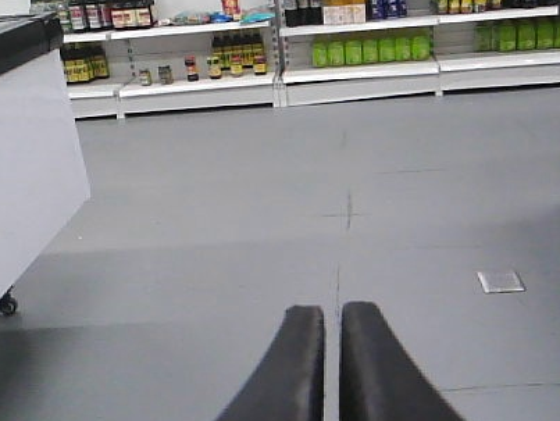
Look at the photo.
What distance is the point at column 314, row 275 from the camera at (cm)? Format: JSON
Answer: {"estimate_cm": 209.8}
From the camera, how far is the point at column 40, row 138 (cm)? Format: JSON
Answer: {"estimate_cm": 169.6}
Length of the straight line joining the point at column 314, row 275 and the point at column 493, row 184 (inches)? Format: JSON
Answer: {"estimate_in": 36.7}
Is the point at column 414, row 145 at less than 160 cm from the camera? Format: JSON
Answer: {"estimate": false}
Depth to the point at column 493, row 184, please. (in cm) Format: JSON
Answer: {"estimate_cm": 260.9}
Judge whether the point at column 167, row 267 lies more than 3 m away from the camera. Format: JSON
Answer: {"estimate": false}
